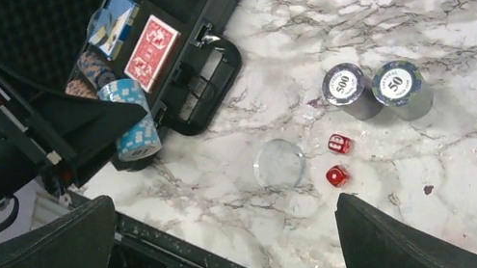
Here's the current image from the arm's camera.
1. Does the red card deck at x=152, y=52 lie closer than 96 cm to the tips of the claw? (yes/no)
yes
